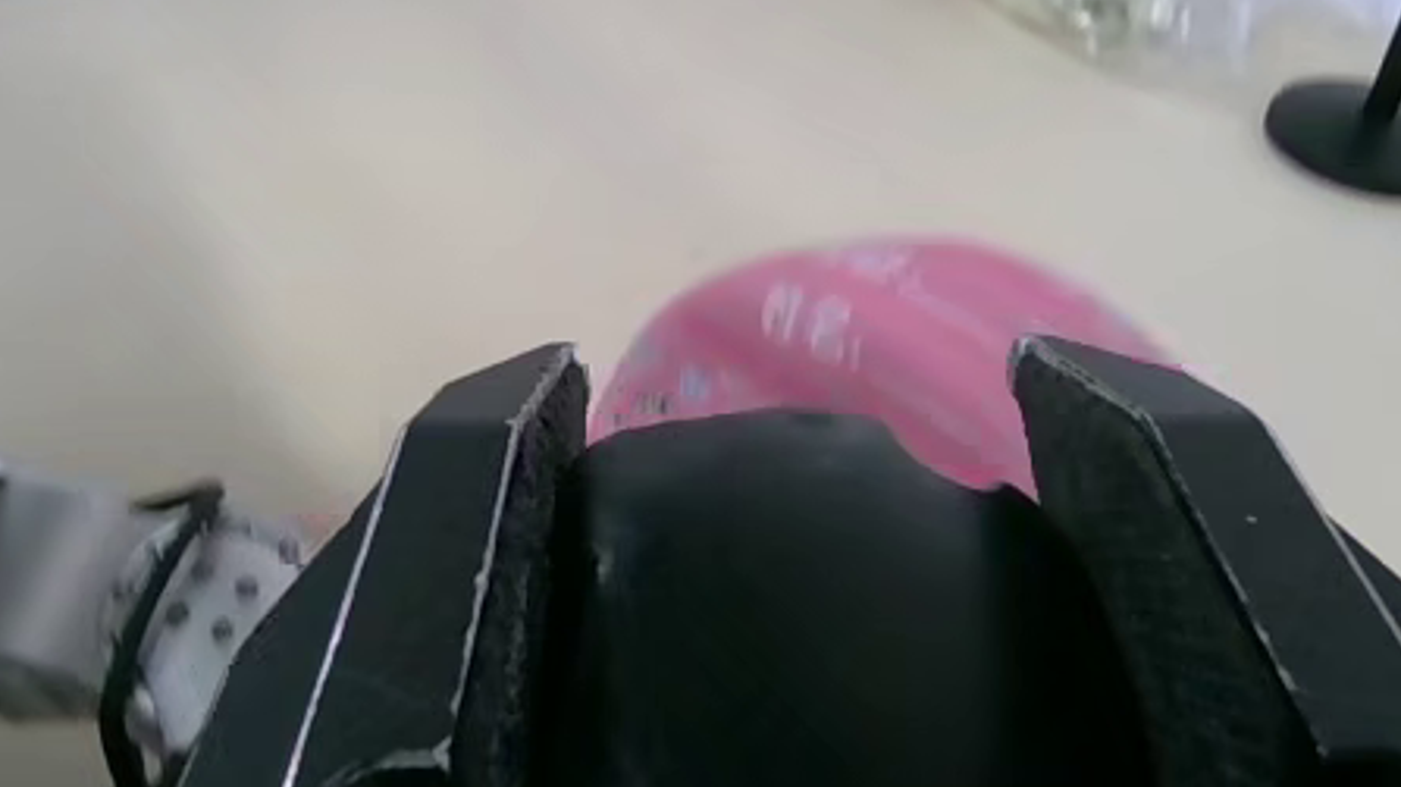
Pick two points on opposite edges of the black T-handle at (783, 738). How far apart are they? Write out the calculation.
Physical size ≈ 3.4 cm
Opposite edges: (543, 738), (1142, 738)
Apparent size = 1142 - 543 = 599 px
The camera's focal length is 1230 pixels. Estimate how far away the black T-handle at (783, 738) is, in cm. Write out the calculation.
Distance from the camera = focal length × physical size / apparent size = 1230 × 3.4 / 599 = 7.0 cm
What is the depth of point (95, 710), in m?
0.323
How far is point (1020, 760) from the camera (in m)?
0.068
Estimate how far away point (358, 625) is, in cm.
6.2
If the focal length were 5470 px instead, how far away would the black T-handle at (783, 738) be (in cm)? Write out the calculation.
Distance from the camera = focal length × physical size / apparent size = 5470 × 3.4 / 599 = 31.0 cm
